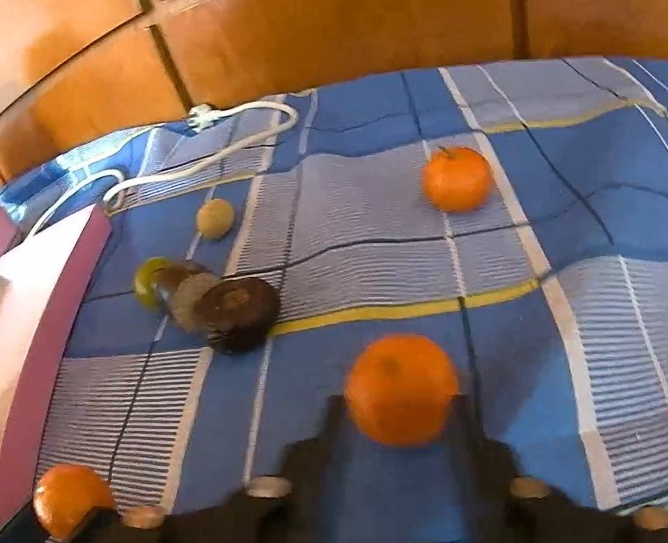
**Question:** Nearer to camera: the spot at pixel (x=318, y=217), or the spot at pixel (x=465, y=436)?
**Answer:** spot at pixel (x=465, y=436)

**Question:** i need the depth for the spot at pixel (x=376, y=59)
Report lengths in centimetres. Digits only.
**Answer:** 41.8

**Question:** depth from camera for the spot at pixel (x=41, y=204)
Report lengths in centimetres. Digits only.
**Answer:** 49.7

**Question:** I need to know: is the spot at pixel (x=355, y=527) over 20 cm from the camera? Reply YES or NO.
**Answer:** NO

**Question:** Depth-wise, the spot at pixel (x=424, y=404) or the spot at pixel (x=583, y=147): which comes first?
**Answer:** spot at pixel (x=424, y=404)

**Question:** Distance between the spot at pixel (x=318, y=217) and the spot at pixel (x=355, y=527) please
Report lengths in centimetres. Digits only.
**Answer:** 18.4

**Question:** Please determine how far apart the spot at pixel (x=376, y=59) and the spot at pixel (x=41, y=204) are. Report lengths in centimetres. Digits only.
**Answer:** 49.6

